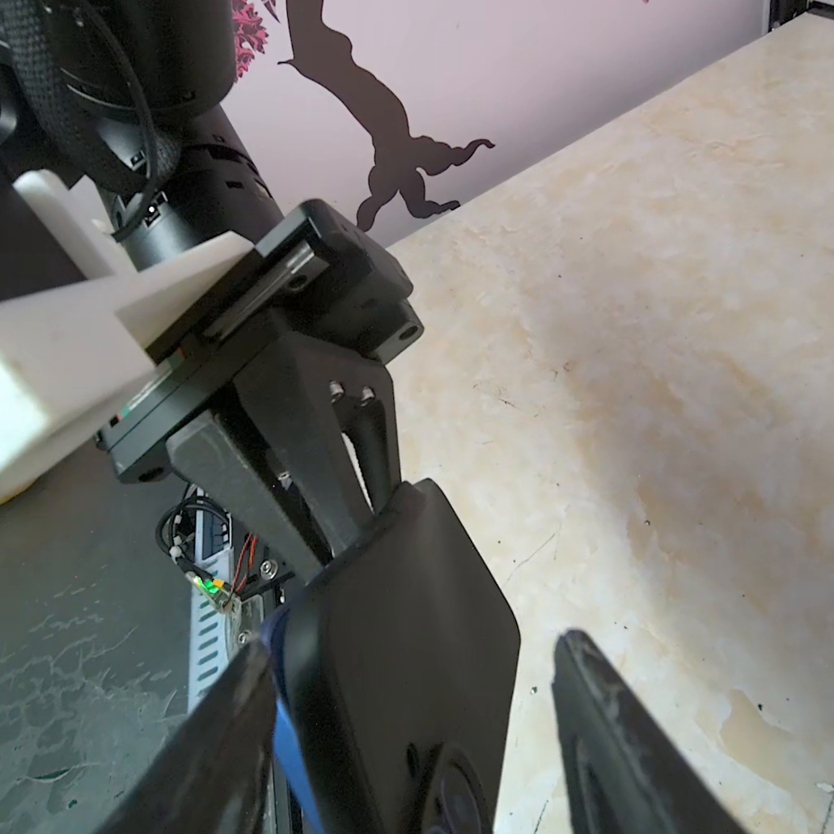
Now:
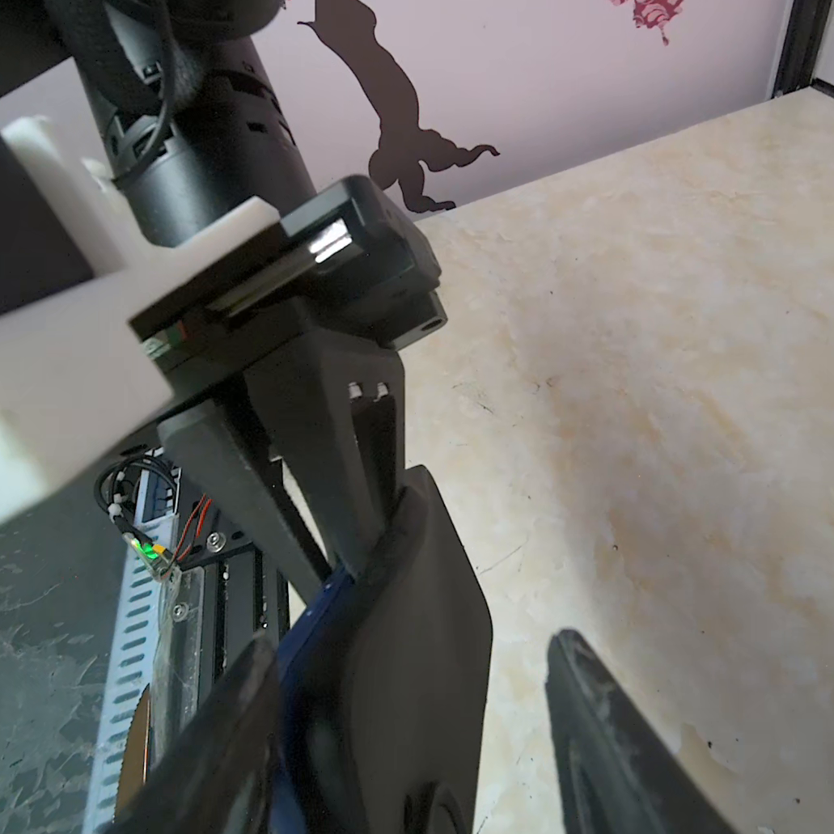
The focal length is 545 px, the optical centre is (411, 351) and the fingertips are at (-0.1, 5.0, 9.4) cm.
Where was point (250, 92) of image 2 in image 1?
[225, 159]
